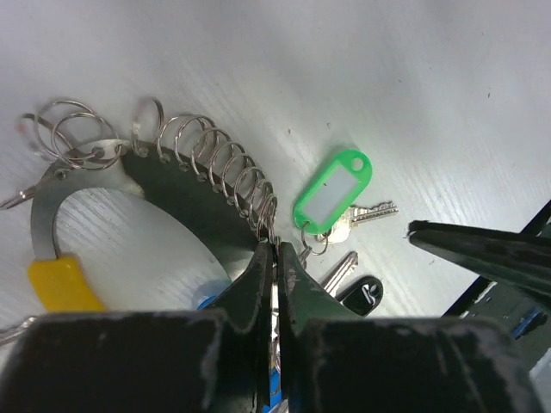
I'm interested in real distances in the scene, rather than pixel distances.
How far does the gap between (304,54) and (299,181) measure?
0.057 meters

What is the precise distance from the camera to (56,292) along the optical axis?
0.130m

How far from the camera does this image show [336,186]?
0.548 ft

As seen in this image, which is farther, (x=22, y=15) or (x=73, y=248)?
(x=73, y=248)

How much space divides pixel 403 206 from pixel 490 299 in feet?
0.387

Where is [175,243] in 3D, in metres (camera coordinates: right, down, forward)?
(-0.047, 0.017, 0.148)

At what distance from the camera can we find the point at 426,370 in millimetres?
30

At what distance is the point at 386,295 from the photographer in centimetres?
20.4

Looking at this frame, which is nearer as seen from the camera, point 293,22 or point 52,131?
point 52,131

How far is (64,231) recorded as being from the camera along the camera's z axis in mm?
131

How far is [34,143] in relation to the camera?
4.72 inches

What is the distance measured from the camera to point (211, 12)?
13.0cm

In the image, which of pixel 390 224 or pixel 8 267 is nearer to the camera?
pixel 8 267

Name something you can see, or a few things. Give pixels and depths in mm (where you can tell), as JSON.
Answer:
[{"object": "black rounded fob", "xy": [362, 295], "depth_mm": 194}, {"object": "matte white worktop", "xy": [387, 69], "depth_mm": 165}, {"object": "keyring", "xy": [43, 215]}, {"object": "green-tagged key", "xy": [334, 189], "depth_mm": 167}, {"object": "smooth yellow sleeve", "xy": [56, 284], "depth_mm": 130}]

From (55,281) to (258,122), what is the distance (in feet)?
0.341

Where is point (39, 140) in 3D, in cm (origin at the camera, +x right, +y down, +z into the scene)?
(-8.7, -2.4, 12.0)

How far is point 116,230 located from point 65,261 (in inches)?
0.86

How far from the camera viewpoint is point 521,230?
0.238m
